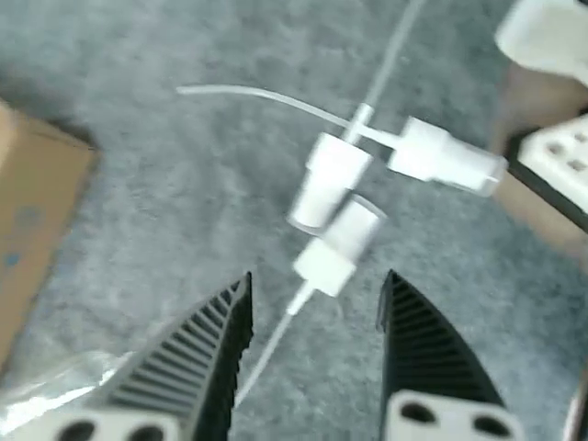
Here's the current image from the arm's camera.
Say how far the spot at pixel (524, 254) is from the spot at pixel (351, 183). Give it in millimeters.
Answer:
75 mm
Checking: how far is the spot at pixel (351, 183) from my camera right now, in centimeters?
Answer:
18.0 cm
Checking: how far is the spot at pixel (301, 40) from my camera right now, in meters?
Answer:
0.183 m
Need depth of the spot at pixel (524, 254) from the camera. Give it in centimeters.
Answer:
16.7 cm
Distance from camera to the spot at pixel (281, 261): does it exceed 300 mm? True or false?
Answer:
False
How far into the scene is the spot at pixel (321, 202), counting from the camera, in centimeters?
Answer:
18.4 cm
